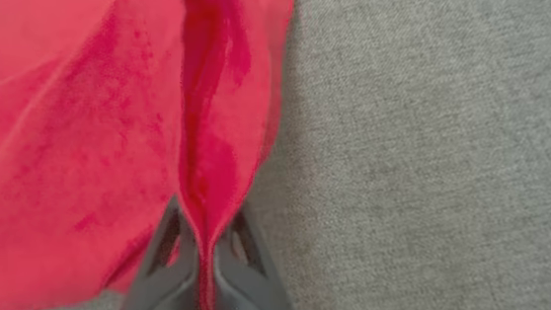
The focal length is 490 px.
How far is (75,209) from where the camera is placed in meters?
0.14

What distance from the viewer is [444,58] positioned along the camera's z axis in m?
0.15

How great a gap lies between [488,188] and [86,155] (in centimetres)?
11.3

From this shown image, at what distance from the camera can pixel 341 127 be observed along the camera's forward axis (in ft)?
0.48

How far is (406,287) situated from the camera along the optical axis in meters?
0.13

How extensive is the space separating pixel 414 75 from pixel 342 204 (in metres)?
0.04

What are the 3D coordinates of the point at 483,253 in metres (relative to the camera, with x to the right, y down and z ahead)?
(0.051, 0.025, 0.125)

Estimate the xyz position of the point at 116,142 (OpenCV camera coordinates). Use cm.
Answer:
(-4.8, -0.4, 14.4)

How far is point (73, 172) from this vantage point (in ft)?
0.47

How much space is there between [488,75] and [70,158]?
0.12 meters

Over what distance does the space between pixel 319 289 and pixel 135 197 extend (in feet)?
0.20

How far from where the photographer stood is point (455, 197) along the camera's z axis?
0.432ft

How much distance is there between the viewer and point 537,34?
14.4 cm

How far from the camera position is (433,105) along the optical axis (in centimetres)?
14.3

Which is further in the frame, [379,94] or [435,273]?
[379,94]

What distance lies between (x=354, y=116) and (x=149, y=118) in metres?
0.06

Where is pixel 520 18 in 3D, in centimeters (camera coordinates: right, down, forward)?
(6.9, -3.8, 14.7)

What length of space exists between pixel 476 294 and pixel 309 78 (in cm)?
7.7

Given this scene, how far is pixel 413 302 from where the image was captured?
0.12 m
